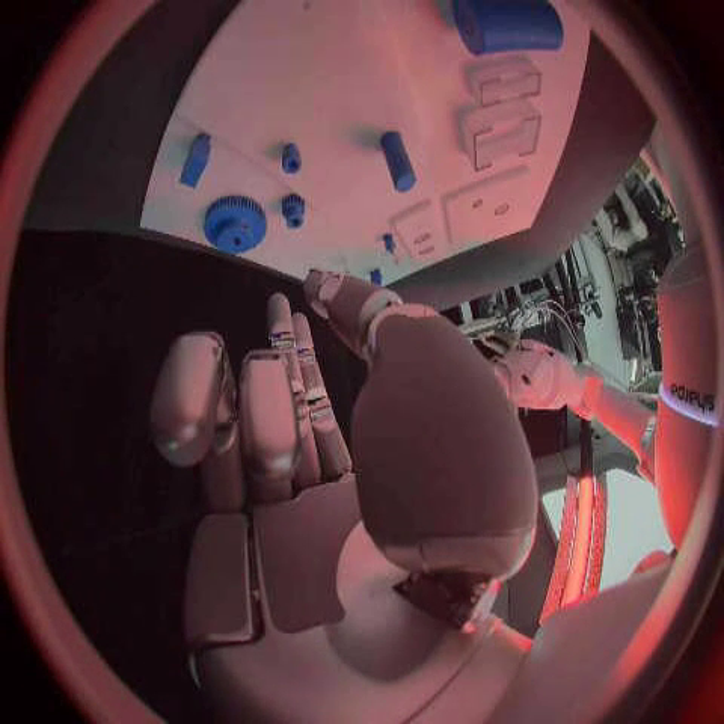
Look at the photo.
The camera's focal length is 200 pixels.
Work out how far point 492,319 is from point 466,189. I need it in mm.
~1516 mm
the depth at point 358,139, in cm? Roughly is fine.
~11 cm
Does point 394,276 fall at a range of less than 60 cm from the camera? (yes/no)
Yes
